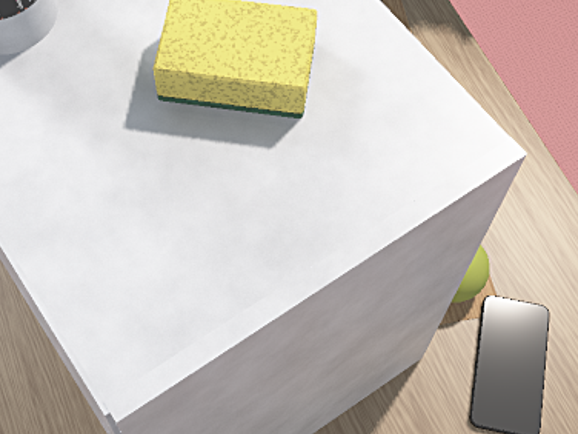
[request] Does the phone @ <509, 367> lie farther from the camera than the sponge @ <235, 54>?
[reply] yes
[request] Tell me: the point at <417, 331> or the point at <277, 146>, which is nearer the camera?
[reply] the point at <277, 146>
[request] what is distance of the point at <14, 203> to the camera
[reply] 0.639 m
